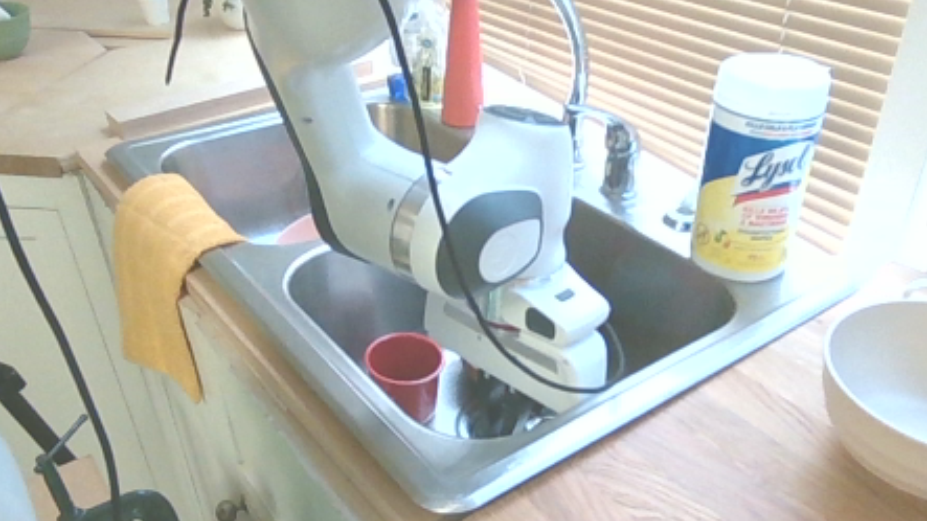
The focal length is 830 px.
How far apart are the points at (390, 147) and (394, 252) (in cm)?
9.3
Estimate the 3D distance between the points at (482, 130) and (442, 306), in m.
0.213
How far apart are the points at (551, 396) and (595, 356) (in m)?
0.057
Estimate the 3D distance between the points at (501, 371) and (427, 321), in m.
0.100
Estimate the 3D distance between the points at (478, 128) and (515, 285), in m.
0.133
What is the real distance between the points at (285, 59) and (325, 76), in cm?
7.4
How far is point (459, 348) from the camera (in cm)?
79.7
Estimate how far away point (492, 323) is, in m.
0.728
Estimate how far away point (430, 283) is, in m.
0.608
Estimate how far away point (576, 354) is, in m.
0.687
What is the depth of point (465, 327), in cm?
77.9
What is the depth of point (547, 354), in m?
0.716
